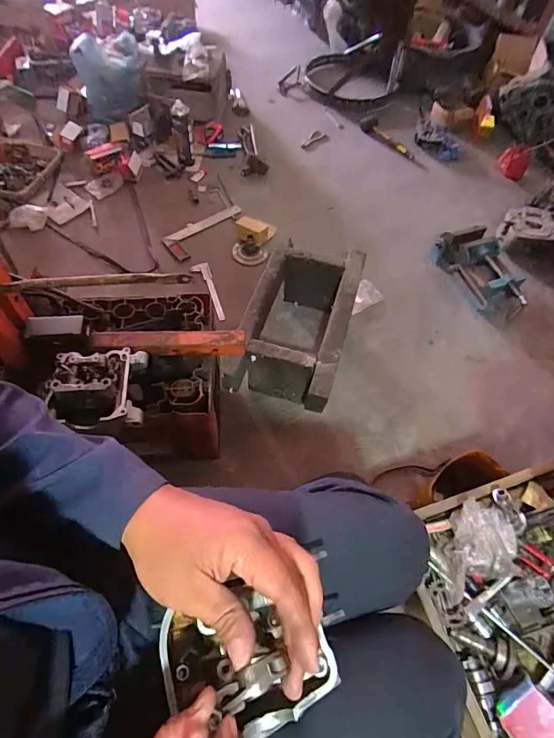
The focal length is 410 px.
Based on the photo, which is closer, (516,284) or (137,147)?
(516,284)

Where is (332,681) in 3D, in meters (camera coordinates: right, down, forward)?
(0.042, 0.237, 0.312)

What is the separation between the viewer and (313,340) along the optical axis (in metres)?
1.231

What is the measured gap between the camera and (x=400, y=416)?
3.613ft

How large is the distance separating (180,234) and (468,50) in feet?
5.819

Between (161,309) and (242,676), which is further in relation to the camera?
(161,309)

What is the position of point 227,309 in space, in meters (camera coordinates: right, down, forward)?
(-0.167, -0.200, 1.391)

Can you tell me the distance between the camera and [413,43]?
193.8 centimetres

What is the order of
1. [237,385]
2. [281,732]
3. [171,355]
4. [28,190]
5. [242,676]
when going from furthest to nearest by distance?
[28,190] → [237,385] → [171,355] → [281,732] → [242,676]

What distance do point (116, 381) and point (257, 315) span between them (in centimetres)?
43.9

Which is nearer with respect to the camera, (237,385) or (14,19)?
(237,385)

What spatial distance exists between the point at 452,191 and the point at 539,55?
119.1 centimetres

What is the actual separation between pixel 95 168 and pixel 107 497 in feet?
5.440

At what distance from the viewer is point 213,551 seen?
25.5cm

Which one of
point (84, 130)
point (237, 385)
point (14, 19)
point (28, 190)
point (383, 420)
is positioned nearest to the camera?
point (237, 385)

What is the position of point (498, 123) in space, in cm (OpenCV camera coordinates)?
(97.3, -108.0, 180.7)

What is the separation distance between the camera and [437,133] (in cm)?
184.6

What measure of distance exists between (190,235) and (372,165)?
770 millimetres

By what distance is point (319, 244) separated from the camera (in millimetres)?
1648

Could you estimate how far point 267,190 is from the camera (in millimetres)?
1561

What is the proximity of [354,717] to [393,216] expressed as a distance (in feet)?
5.085

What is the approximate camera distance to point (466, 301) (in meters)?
1.287

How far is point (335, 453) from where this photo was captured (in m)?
1.077
